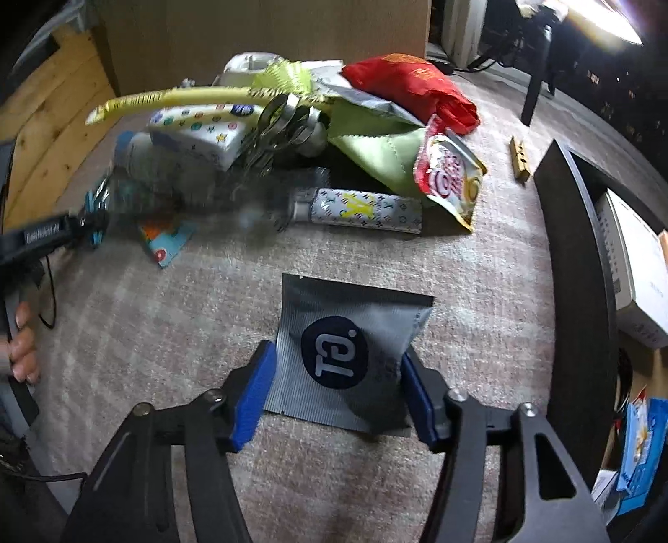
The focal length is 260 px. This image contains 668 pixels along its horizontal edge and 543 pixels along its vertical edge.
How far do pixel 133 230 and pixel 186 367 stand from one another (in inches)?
5.47

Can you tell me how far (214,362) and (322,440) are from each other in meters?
0.073

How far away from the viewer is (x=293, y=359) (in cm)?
12.2

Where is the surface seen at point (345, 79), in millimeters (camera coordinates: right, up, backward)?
(11, 181, -195)

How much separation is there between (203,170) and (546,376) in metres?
0.259

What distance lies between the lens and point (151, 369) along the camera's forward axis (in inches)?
4.97

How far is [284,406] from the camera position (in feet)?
0.378

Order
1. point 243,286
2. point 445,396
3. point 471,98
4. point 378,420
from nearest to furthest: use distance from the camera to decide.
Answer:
point 445,396, point 378,420, point 243,286, point 471,98

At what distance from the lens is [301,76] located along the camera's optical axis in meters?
0.154

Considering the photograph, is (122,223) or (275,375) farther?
(122,223)

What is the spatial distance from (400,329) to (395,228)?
6.5 centimetres

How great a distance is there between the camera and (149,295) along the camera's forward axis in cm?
14.8

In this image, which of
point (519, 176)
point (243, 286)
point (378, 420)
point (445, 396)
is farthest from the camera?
point (519, 176)

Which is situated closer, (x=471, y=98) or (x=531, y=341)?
(x=531, y=341)

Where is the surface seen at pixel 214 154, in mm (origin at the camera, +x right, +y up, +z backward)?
(-74, 73, -137)

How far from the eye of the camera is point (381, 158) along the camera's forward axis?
15.2 cm

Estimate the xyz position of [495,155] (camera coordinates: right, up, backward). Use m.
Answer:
(0.146, 0.107, -0.184)

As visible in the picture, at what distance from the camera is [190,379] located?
124 mm

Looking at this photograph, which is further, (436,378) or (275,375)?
(275,375)

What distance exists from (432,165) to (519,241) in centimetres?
8.3

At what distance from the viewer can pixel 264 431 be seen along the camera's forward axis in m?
0.111

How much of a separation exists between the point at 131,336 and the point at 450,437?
0.193 meters

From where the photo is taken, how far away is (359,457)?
10.3cm
